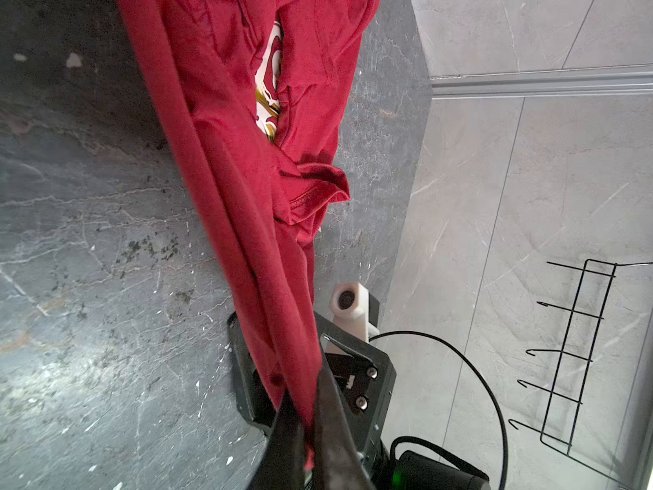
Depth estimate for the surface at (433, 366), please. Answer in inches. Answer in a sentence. Measured from the camera, the surface at (433, 366) is 26.1 inches away.
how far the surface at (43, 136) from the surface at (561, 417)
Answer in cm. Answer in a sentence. The real-world distance between the surface at (43, 136) and the surface at (561, 417) is approximately 79.9 centimeters.
